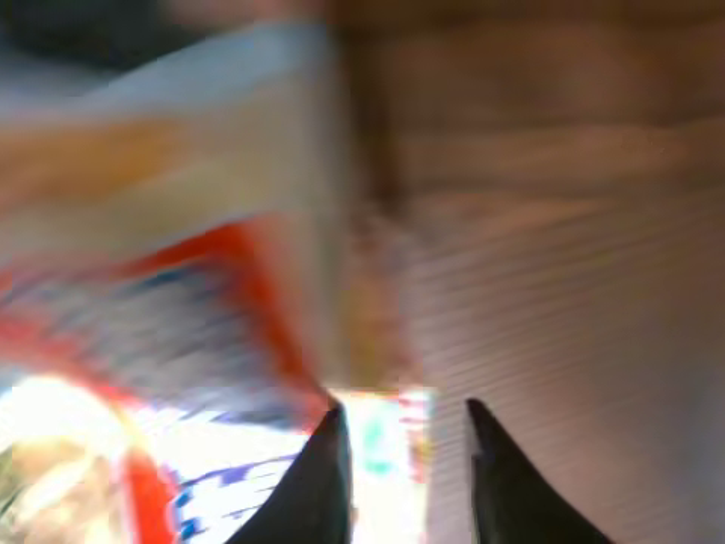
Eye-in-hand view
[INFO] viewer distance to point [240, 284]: 4.6 in
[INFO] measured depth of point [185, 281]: 4.5 in
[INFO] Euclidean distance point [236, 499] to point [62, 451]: 1.8 in
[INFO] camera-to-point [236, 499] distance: 5.5 in
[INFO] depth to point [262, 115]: 4.1 in
